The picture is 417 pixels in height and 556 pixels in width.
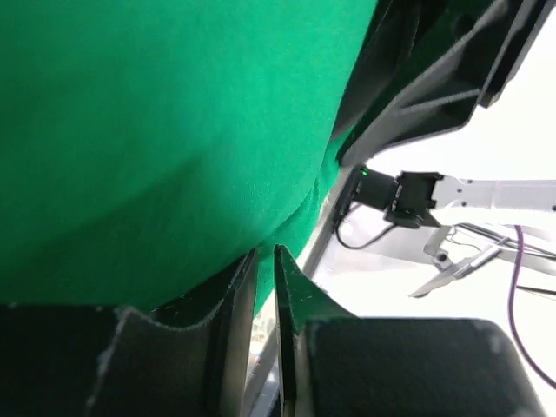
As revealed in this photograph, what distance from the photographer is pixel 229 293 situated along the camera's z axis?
91 mm

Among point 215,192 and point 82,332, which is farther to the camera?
point 215,192

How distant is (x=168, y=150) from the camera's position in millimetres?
104

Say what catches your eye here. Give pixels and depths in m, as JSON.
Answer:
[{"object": "green cloth", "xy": [156, 130], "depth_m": 0.100}]

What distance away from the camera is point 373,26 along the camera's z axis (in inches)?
6.56

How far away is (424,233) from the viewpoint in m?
1.097

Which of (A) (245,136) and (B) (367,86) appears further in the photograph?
(B) (367,86)

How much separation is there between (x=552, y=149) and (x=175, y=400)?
2.937 feet

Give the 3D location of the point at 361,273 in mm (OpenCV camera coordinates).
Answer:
(348, 255, 1389)

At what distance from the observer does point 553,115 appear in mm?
646

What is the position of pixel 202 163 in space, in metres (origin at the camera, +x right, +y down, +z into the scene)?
(-0.025, -0.016, 0.114)

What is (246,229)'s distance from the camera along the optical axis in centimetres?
13.6

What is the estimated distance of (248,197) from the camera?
0.134 m

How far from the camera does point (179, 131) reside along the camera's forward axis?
105 mm

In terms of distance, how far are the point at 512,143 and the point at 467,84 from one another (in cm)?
70.5

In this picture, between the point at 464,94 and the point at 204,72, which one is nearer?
the point at 204,72

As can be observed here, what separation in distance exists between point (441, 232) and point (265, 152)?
104.6 cm

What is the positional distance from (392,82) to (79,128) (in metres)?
0.135
